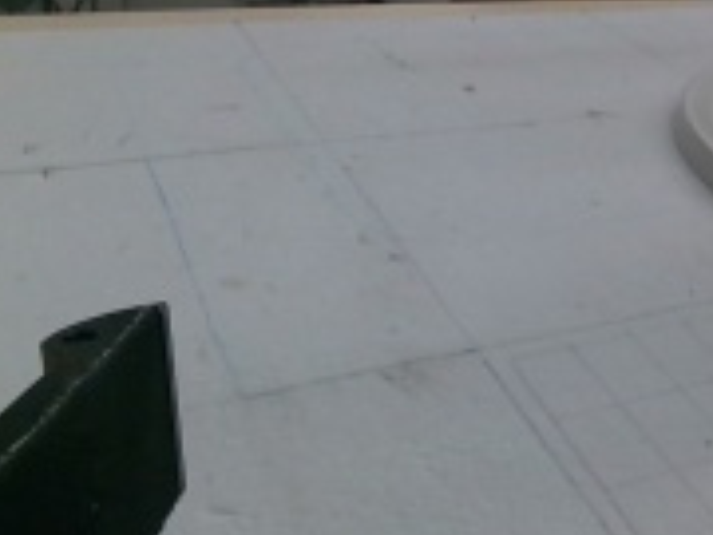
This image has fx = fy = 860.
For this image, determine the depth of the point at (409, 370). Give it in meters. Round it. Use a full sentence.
The point at (409, 370) appears at a camera distance of 0.23 m.
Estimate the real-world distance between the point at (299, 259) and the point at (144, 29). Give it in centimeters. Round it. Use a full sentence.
The straight-line distance between the point at (299, 259) and the point at (144, 29) is 21 cm.
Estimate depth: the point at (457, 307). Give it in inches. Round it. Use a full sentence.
The camera sees the point at (457, 307) at a depth of 10 in.
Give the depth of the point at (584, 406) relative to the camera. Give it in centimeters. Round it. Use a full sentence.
Relative to the camera, the point at (584, 406) sits at a depth of 22 cm.
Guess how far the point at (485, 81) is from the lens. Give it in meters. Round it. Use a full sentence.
Measured from the camera, the point at (485, 81) is 0.40 m away.
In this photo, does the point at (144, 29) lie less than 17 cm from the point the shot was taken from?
No
